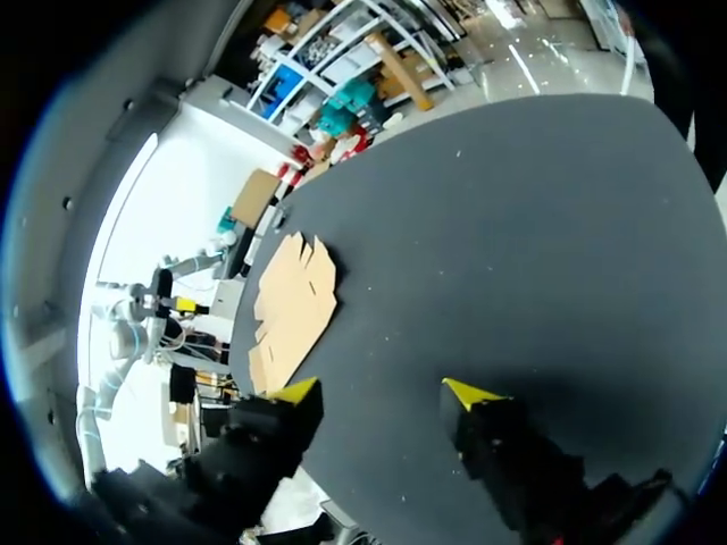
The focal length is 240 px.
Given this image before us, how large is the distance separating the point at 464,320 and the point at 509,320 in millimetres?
48

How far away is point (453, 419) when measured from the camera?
88 mm

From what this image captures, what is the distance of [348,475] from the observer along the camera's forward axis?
9.80 inches

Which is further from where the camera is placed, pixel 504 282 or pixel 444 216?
pixel 444 216

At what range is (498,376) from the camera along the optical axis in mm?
187

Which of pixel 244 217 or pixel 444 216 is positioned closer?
pixel 444 216

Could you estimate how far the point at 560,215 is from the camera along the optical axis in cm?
18.4

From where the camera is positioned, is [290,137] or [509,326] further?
[290,137]

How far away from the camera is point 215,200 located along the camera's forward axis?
8.275 feet

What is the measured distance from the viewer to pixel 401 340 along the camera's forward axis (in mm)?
272

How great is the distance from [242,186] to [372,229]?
339.7 cm

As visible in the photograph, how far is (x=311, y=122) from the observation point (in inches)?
100.25

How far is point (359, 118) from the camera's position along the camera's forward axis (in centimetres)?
217.6

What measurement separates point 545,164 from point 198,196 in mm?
3601

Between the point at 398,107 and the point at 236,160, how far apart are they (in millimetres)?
2341

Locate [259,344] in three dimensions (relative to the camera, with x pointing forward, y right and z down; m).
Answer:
(0.545, -0.311, 0.136)

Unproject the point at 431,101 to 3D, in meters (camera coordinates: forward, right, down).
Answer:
(1.704, 0.482, -1.822)

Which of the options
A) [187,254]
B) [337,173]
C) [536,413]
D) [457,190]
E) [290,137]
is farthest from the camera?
[290,137]

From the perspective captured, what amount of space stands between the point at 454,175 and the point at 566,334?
251mm

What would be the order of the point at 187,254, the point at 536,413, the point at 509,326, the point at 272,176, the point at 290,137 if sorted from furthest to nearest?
the point at 290,137 → the point at 187,254 → the point at 272,176 → the point at 509,326 → the point at 536,413

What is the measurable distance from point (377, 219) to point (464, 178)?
0.16 meters

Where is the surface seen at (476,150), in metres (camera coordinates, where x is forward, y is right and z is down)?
(0.283, 0.140, -0.207)

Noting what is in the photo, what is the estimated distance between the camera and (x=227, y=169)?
2537 mm
